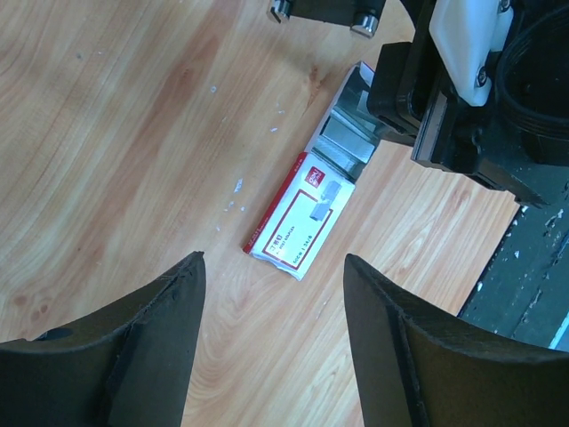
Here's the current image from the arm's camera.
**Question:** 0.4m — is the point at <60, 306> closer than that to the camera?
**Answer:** Yes

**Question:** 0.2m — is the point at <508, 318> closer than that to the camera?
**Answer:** No

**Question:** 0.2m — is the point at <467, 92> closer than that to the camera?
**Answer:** Yes

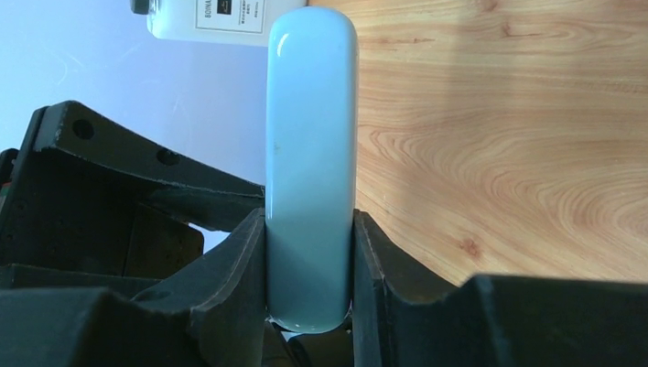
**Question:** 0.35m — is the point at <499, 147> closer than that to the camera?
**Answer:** Yes

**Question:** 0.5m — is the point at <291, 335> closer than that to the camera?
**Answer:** Yes

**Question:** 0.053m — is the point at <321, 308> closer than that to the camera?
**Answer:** No

